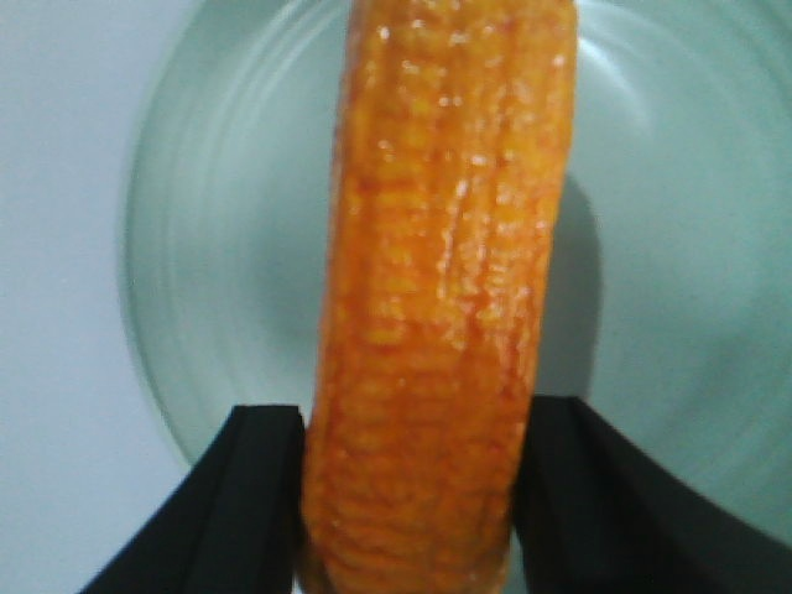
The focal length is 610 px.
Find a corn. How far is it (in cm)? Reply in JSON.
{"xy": [454, 114], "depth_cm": 8.9}
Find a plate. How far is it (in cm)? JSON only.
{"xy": [670, 322], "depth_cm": 15.0}
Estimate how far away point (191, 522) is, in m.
0.080
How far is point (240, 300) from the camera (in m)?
0.184
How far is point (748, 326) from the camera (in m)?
0.144
